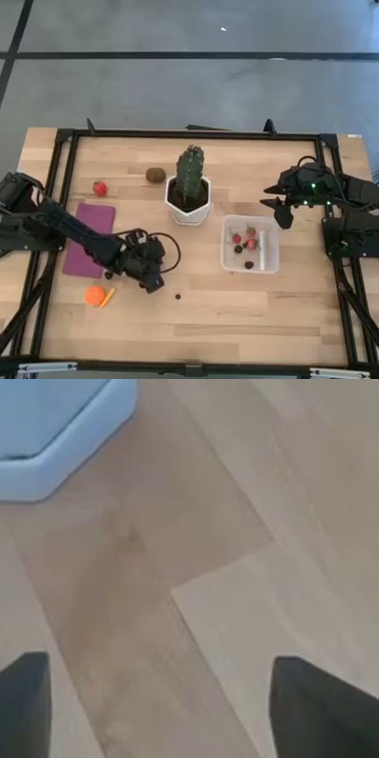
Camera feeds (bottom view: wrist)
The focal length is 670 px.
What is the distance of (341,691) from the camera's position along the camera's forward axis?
0.311ft

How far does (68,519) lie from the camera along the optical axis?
277mm

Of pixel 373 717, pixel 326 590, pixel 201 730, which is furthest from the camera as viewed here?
pixel 326 590

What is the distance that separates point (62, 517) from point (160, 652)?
7.5 centimetres

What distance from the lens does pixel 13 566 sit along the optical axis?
0.873ft

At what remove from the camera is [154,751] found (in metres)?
0.22

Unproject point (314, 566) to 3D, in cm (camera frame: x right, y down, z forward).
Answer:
(4.5, -0.1, 26.0)

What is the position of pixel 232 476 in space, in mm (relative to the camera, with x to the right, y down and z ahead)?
(17, -38, 284)

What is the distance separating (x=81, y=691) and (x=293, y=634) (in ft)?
0.26

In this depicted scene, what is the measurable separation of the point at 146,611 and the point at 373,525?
0.303 feet

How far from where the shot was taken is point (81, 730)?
0.751 feet

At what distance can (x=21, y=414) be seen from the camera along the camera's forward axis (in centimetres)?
24.7

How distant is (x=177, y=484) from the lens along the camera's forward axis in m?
0.28

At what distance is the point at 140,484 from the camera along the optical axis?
285 mm

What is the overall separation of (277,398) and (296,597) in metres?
0.10

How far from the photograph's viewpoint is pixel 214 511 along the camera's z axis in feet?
0.90

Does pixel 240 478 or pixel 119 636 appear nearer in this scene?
pixel 119 636

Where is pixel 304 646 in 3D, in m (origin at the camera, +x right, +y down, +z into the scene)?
(0.039, 0.027, 0.243)

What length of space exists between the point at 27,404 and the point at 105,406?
47 millimetres

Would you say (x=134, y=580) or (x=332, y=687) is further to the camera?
(x=134, y=580)

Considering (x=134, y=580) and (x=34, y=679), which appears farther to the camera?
(x=134, y=580)

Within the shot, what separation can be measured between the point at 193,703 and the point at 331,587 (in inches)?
2.64

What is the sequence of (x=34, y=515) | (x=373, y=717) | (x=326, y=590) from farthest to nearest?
(x=34, y=515)
(x=326, y=590)
(x=373, y=717)
